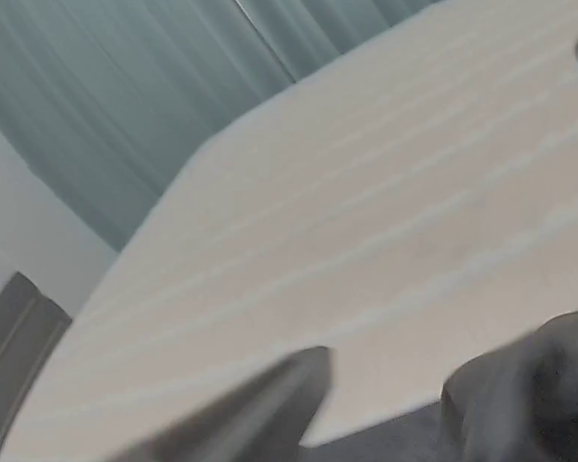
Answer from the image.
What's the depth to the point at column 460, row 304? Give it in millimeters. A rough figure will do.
Roughly 217 mm
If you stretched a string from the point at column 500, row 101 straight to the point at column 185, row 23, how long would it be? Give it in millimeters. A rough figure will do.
Roughly 1454 mm
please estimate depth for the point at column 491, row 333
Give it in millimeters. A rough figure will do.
Roughly 189 mm
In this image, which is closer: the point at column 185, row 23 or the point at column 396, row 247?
The point at column 396, row 247
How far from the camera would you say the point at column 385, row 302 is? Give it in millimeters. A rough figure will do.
Roughly 265 mm
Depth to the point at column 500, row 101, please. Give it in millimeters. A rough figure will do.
Roughly 329 mm
